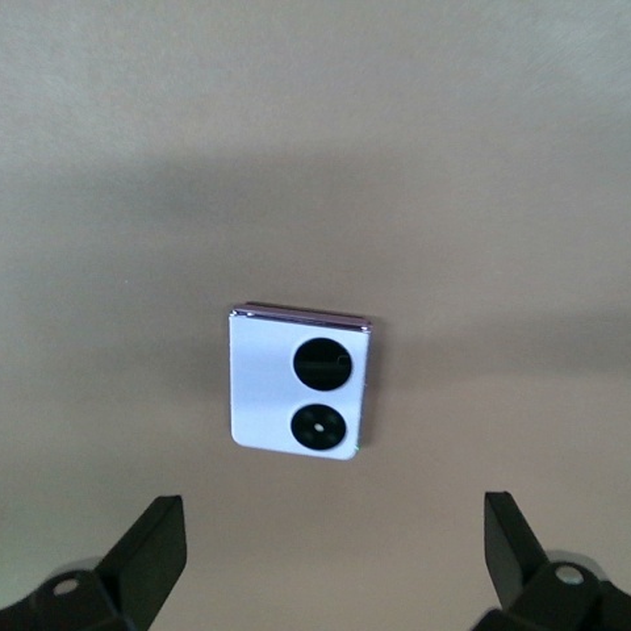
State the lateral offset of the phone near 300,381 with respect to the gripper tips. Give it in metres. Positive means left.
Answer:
0.024
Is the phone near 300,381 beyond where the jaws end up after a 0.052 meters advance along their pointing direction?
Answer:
yes
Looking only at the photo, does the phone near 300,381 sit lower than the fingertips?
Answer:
no
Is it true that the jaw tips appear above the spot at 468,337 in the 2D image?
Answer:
no
